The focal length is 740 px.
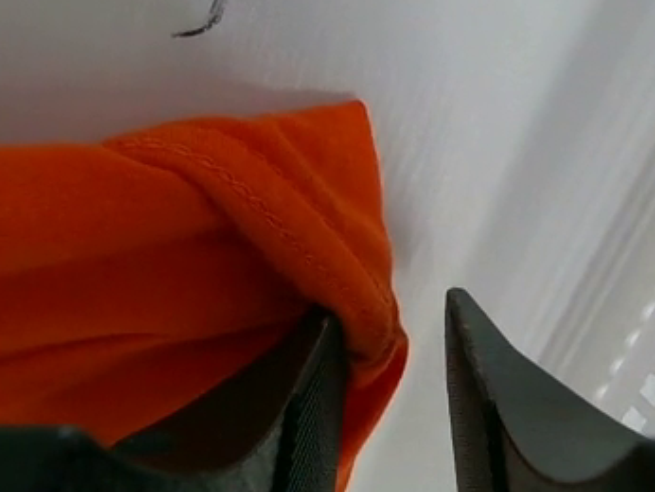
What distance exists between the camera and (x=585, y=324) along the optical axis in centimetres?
20.0

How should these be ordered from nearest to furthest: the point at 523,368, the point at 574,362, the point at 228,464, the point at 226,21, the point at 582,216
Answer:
the point at 228,464
the point at 523,368
the point at 226,21
the point at 582,216
the point at 574,362

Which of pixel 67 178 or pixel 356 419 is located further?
pixel 356 419

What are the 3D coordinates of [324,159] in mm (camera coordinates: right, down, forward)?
(0, -16, 136)

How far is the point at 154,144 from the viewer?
0.397 ft

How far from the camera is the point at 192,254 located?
132mm

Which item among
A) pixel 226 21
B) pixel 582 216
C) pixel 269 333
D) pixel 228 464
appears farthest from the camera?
pixel 582 216

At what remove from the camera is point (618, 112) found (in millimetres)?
168

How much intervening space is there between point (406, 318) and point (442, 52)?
0.061 metres

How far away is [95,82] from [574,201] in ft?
0.371

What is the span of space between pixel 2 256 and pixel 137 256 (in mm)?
20

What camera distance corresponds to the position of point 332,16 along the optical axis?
0.418 feet

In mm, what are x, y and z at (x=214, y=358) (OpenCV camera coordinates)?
(-21, 21, 144)

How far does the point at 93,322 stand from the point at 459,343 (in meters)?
0.062

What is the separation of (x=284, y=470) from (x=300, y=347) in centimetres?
3.4

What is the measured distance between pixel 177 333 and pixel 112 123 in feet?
0.130

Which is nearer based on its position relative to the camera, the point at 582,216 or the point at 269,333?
the point at 269,333

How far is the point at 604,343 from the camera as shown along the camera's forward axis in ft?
0.677

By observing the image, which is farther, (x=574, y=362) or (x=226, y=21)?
(x=574, y=362)

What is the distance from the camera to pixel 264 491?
0.063 m

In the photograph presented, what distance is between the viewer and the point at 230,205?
0.126 m

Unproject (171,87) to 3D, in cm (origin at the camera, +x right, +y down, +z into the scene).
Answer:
(-2.5, -2.6, 12.1)

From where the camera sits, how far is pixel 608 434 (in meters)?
0.076
